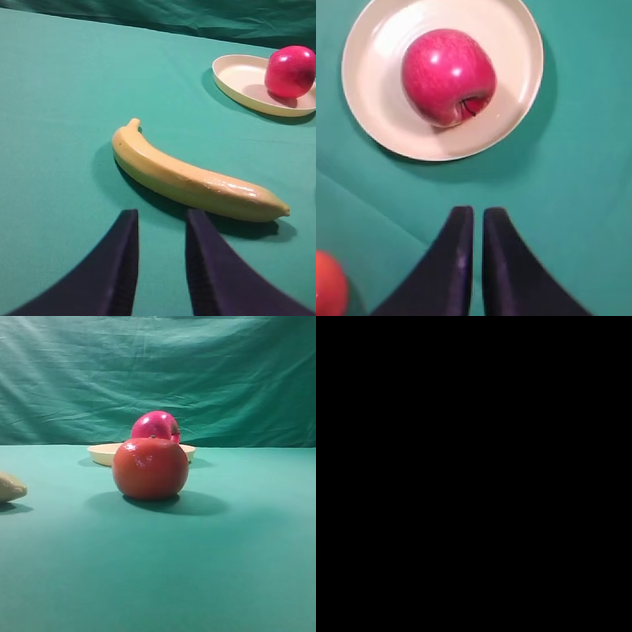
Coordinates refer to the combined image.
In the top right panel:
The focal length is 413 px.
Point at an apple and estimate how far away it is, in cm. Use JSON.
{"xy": [449, 76], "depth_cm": 30.2}
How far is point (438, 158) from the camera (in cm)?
35.6
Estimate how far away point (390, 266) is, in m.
0.355
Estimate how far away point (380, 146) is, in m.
0.380
